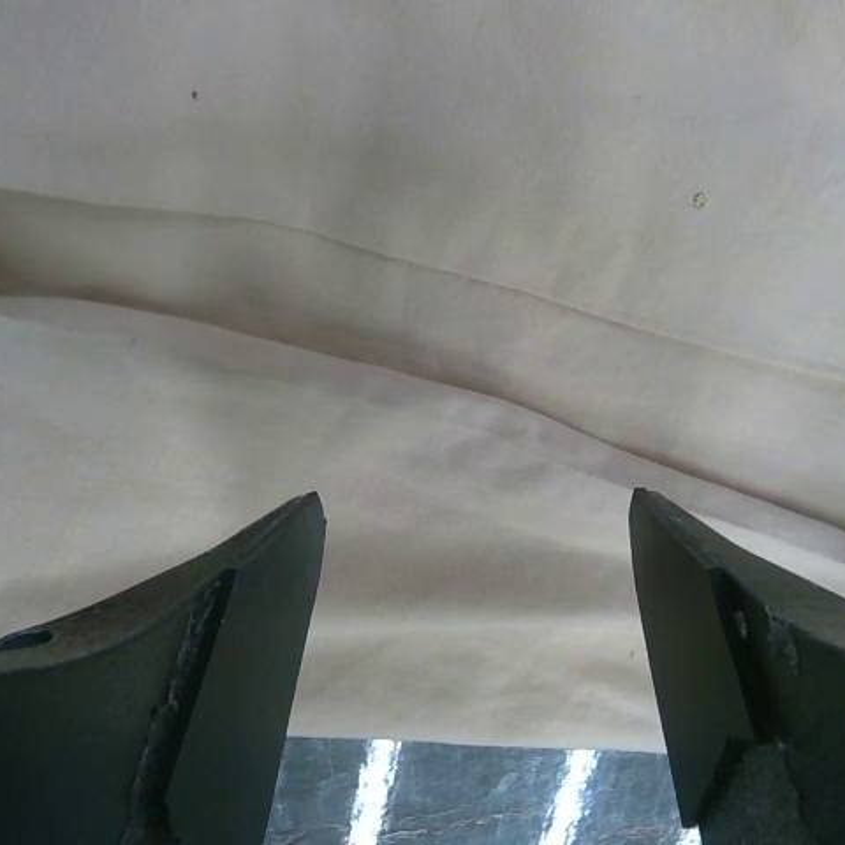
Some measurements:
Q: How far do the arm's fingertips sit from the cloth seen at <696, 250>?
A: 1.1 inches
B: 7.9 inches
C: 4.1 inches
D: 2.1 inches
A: C
